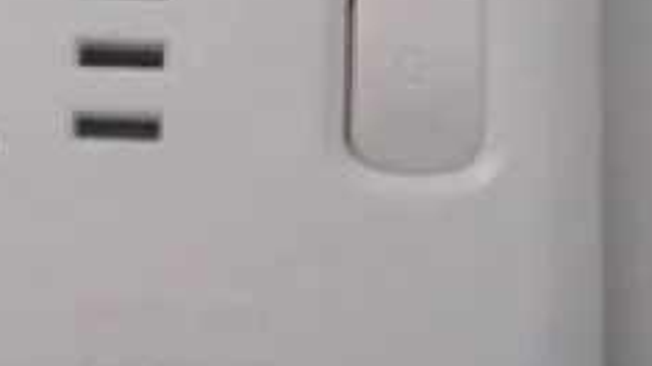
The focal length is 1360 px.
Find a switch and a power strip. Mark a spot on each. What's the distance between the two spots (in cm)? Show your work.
Switch: pixel (414, 20), depth ~ 11.4 cm
Power strip: pixel (184, 353), depth ~ 10.9 cm
Offset across the image ~ 3.3 cm
Depth offset = 11.4 - 10.9 = 0.5 cm
Distance = sqrt(offset across the image**2 + depth offset**2) = sqrt(3.3**2 + 0.5**2) = 3.3 cm
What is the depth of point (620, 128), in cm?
14.1
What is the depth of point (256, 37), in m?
0.114
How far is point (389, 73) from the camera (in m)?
0.113
